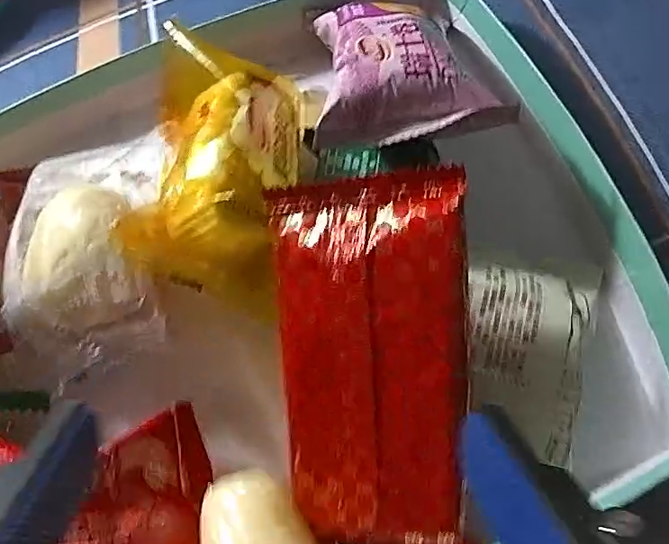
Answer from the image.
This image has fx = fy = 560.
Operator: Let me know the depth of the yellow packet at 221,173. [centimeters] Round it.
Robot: From the lens, the yellow packet at 221,173 is about 17 cm away.
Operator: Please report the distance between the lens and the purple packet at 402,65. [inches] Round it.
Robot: Seen from the camera, the purple packet at 402,65 lies at a depth of 7 in.
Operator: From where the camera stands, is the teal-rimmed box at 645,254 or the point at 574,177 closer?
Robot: From the camera's viewpoint, the closer of the teal-rimmed box at 645,254 and the point at 574,177 is the teal-rimmed box at 645,254.
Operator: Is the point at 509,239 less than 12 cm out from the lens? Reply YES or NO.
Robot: NO
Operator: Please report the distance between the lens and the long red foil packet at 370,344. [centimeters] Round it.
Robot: From where the picture was taken, the long red foil packet at 370,344 is about 15 cm away.
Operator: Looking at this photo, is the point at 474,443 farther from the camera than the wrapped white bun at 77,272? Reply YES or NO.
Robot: NO
